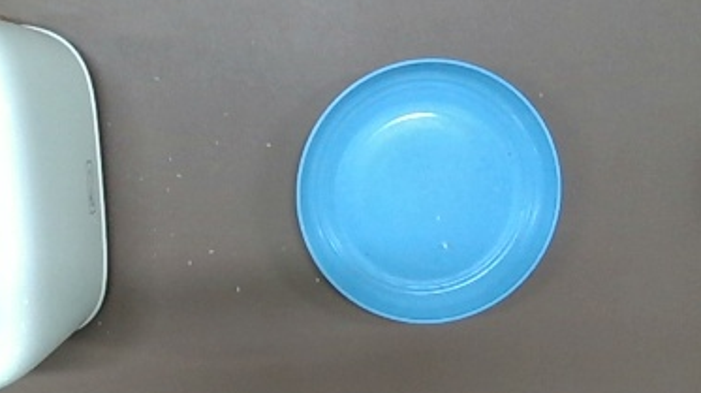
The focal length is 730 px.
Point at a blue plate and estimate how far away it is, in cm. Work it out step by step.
Pixel: (431, 181)
Edge pixels: (297, 190), (560, 190)
Span in the image = 560 - 297 = 263 px
Real span ≈ 19.8 cm
Distance = focal length * real span / span in the image = 730 * 19.8 / 263 = 55.0 cm
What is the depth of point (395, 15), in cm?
54.7
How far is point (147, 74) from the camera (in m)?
0.548
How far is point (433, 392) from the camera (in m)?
0.591
